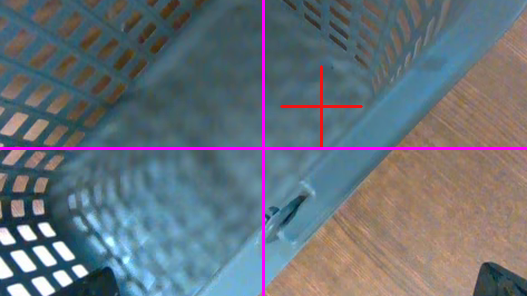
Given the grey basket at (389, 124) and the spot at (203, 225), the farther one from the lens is the spot at (203, 225).
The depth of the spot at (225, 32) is 425 millimetres.
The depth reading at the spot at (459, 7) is 129 millimetres.
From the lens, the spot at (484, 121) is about 370 millimetres away.
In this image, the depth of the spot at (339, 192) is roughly 125 millimetres.
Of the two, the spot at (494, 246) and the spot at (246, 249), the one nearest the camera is the spot at (246, 249).
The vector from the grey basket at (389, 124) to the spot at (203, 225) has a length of 308 millimetres.
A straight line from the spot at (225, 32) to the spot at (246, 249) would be 340 millimetres long.
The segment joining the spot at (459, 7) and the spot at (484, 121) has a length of 293 millimetres.
